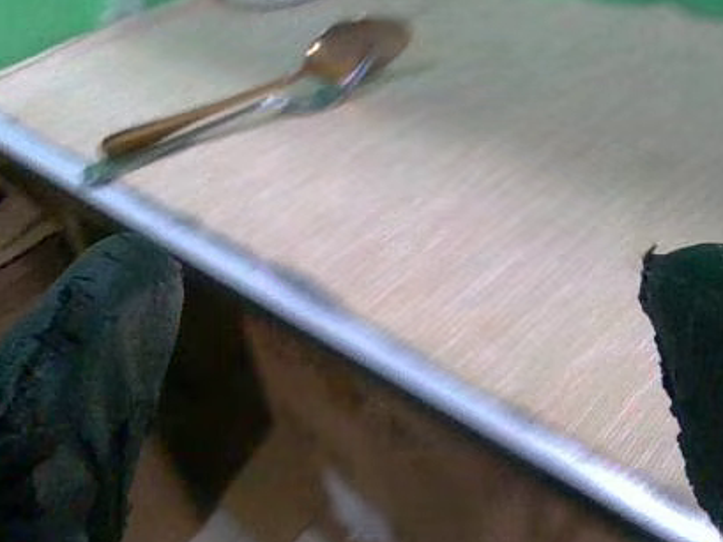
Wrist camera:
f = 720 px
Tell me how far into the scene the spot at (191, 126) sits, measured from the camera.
about 41.4 cm
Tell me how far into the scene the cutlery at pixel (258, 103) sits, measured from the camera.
about 42.1 cm
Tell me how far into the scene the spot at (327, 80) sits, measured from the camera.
about 41.2 cm
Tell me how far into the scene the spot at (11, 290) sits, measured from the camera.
about 69.3 cm
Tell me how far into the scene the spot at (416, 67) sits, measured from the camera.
about 43.0 cm
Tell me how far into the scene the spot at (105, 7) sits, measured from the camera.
about 59.4 cm
